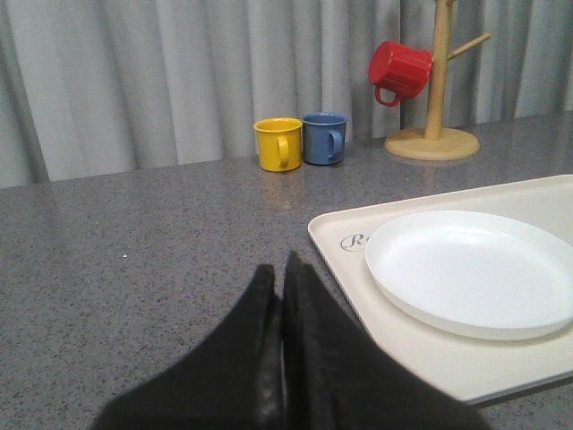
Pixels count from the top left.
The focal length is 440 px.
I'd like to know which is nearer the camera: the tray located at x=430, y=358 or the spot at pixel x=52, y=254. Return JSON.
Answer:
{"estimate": "tray located at x=430, y=358"}
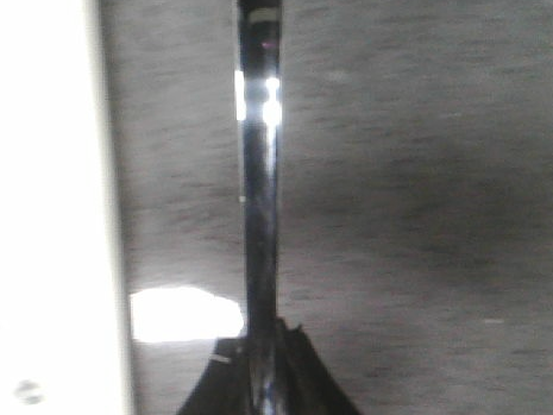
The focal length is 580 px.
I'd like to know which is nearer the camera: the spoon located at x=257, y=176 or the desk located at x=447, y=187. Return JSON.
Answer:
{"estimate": "spoon"}
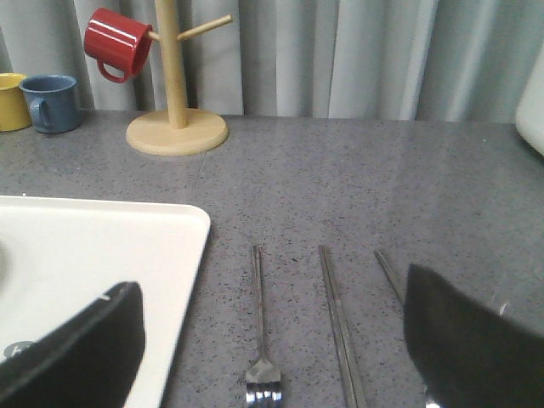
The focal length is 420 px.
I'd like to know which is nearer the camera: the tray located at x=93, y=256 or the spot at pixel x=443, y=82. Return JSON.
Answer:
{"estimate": "tray located at x=93, y=256"}
